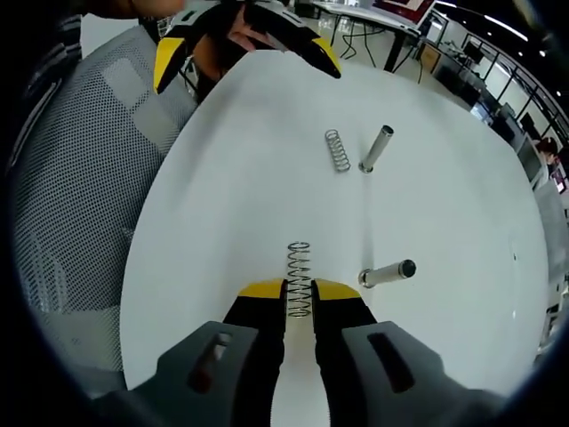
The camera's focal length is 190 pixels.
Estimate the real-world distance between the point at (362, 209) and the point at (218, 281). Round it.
Best guess: 14 centimetres.

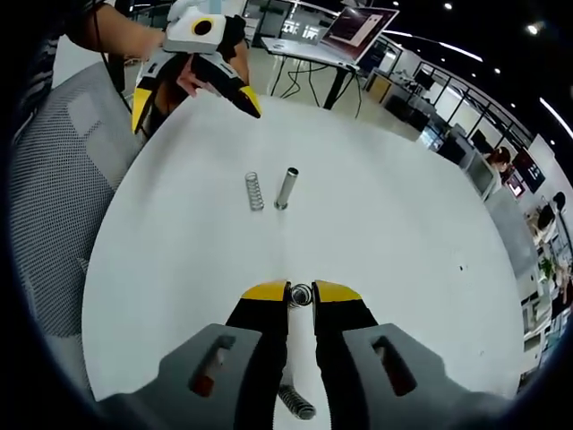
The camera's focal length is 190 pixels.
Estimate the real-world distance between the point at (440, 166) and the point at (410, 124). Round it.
Best guess: 421 centimetres.

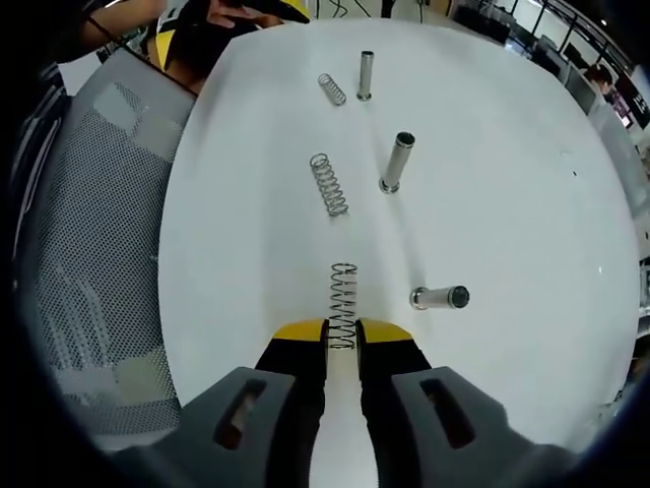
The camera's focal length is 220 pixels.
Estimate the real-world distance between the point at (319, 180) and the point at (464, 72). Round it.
Best guess: 35 centimetres.

